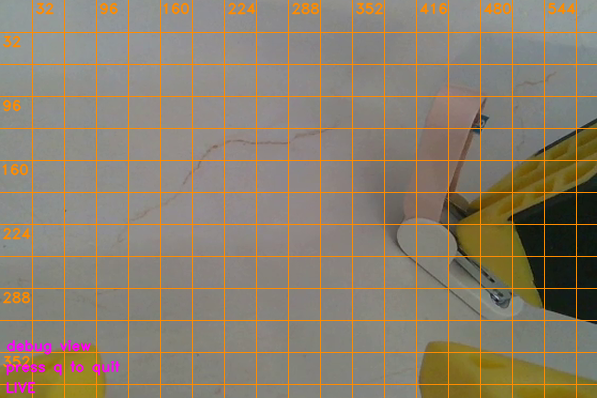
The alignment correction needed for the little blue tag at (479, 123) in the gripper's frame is 81 millimeters to the right and 33 millimeters up.
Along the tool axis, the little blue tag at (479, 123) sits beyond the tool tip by 84 millimeters.
